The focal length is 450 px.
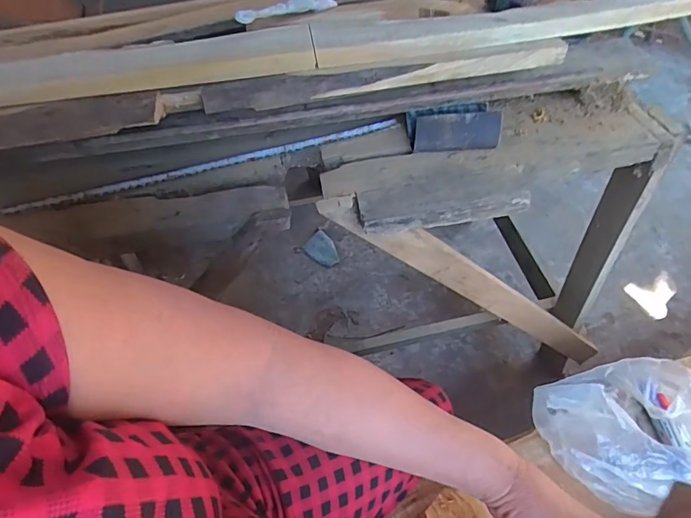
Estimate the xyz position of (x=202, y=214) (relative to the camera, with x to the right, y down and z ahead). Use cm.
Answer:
(-16.4, -5.1, 51.7)

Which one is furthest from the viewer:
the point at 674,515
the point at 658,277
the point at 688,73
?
the point at 688,73

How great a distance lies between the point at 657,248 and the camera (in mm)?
1270

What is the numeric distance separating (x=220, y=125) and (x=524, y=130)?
0.378 m

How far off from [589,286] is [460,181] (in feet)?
1.384

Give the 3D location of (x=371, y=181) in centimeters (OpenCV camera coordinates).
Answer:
(3.0, -9.1, 52.7)

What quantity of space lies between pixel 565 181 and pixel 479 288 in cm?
104.5

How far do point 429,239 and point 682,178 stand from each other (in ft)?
4.502

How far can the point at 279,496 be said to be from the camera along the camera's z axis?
1.331 feet

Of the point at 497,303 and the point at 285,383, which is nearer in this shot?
the point at 285,383

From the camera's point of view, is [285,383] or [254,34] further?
[254,34]

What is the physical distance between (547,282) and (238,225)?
77.9cm

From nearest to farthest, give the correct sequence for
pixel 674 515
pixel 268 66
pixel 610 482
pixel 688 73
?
pixel 674 515 → pixel 268 66 → pixel 610 482 → pixel 688 73

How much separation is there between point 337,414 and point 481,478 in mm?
112

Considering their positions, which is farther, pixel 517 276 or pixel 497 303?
pixel 517 276

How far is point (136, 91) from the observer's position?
0.476 meters

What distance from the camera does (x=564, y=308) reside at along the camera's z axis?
2.815 ft

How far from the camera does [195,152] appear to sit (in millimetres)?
580

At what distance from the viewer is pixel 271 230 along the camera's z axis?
505mm

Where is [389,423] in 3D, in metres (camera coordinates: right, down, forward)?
(0.030, 0.113, 0.312)

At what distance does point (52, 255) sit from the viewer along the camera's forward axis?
0.681ft

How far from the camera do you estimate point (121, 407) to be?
21.9 cm

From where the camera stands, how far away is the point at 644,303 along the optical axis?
114.3 centimetres
